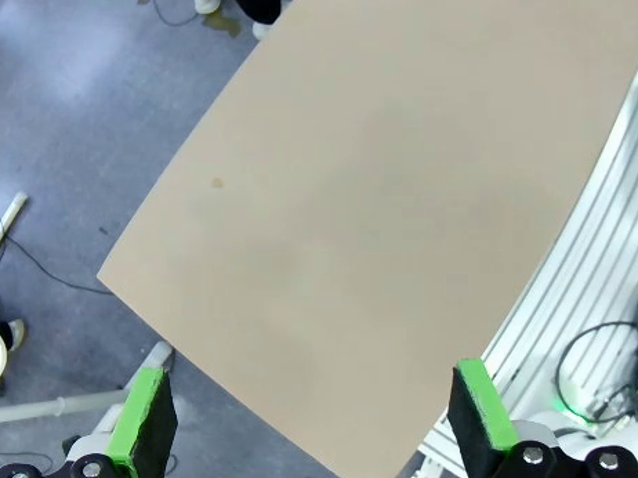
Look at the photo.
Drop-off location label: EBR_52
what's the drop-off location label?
The drop-off location label is EBR_52.
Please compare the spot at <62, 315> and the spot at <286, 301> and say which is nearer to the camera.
The spot at <286, 301>
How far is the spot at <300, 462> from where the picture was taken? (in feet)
5.1ft
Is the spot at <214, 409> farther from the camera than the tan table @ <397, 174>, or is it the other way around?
The spot at <214, 409>
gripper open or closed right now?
Open, fingers wide apart
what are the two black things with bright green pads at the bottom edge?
They're the fingers of the gripper.
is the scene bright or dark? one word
Bright
